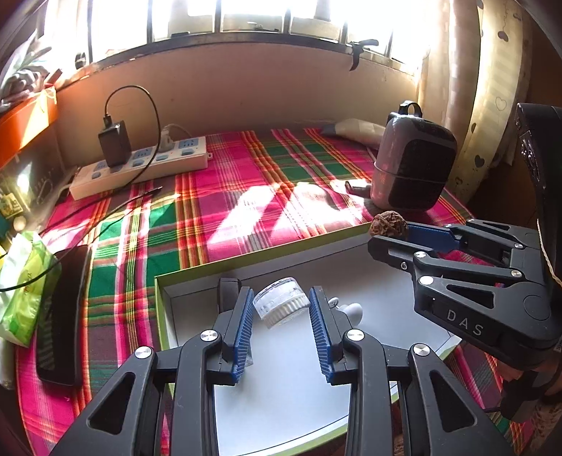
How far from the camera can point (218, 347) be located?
2.82 inches

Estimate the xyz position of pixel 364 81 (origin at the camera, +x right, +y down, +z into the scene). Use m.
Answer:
(0.205, -0.363, 0.434)

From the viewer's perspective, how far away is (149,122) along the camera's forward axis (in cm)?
36.5

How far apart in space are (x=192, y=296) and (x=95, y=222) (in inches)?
7.67

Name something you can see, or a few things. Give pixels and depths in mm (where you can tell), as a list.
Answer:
- white ribbed lid (281, 305): 102 mm
- green tissue pack (23, 290)
- black phone (62, 315)
- walnut (387, 225): 149 mm

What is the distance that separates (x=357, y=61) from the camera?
383mm

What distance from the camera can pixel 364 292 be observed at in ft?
0.630

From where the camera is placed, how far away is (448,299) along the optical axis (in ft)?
0.235

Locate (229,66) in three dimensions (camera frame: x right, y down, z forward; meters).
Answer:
(-0.102, -0.323, 0.348)

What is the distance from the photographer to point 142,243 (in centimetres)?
21.0

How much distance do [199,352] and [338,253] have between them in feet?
0.585

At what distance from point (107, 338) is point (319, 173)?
0.342m

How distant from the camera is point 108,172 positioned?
266 mm

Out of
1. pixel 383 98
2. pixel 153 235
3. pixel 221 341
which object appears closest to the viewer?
pixel 221 341

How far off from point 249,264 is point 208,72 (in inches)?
15.53

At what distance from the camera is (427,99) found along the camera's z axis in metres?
0.370

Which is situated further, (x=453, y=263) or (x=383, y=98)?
(x=383, y=98)

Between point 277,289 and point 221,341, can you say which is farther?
point 277,289
